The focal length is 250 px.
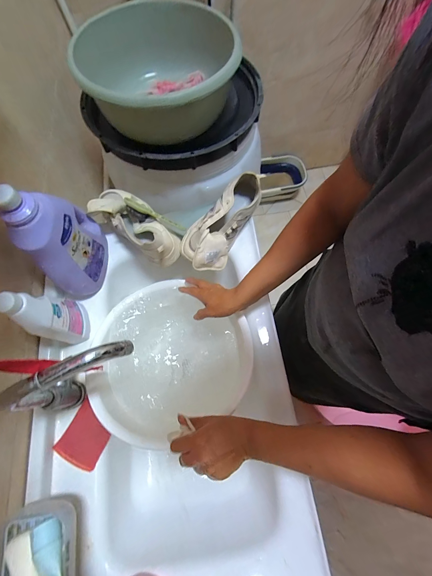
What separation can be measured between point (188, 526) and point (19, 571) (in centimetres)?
27.1

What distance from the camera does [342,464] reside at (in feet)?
1.026

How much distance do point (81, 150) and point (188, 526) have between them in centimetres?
111.5

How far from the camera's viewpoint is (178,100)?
0.546m

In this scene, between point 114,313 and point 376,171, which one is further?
point 114,313

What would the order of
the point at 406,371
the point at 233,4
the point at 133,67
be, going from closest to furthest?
the point at 406,371
the point at 133,67
the point at 233,4

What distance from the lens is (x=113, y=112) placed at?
0.634 m

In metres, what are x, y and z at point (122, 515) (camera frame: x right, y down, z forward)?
(-0.192, 0.465, 0.518)

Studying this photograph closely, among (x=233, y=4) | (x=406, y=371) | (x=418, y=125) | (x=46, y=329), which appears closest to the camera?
(x=418, y=125)

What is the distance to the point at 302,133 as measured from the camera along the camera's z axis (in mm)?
1539

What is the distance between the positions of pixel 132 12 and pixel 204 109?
0.330 metres

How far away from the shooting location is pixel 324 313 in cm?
39.8

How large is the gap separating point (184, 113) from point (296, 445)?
2.407 ft

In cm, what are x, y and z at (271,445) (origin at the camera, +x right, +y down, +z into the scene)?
(7.9, 22.7, 36.5)

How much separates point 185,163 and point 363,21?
118.6 cm

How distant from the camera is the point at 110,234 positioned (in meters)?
0.647

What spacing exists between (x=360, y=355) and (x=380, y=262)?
13.9 cm

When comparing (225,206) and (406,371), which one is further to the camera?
(225,206)

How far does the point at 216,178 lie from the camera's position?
2.554 feet

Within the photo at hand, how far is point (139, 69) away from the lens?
0.754m

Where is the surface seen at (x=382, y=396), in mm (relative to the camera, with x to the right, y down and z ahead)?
(251, 163, 381)

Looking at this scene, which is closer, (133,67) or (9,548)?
(9,548)

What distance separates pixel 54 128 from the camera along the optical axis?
0.713m
